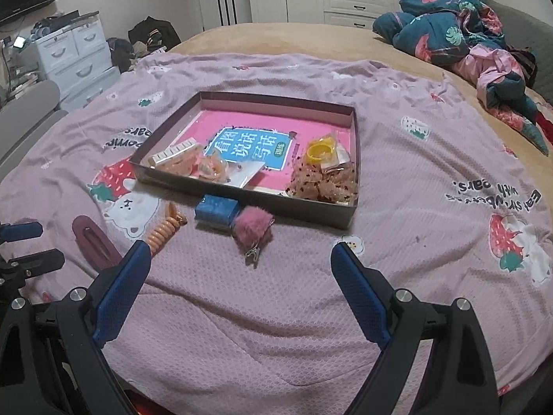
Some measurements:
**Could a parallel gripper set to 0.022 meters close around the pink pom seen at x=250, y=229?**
no

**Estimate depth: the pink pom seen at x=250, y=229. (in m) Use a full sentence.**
In camera coordinates, the pink pom seen at x=250, y=229 has a depth of 0.229 meters.

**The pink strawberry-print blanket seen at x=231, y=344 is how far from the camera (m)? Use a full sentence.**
By my estimate, the pink strawberry-print blanket is 0.173 meters from the camera.

